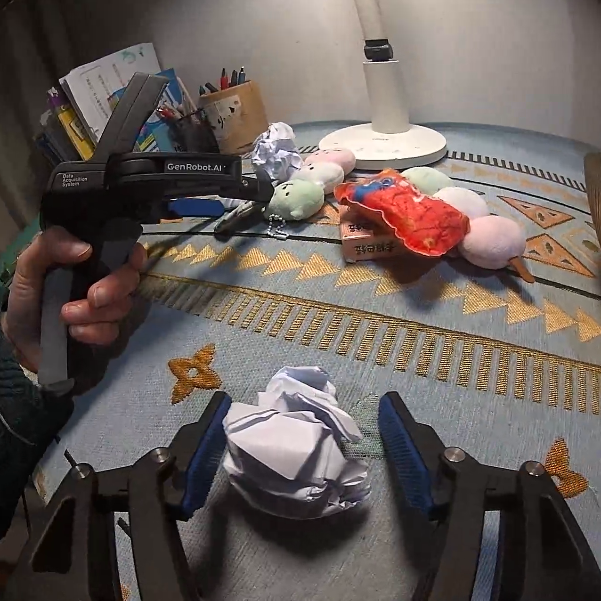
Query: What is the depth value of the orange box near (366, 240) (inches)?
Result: Close to 6.9in.
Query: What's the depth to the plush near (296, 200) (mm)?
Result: 215mm, roughly.
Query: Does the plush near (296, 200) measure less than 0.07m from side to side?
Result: Yes.
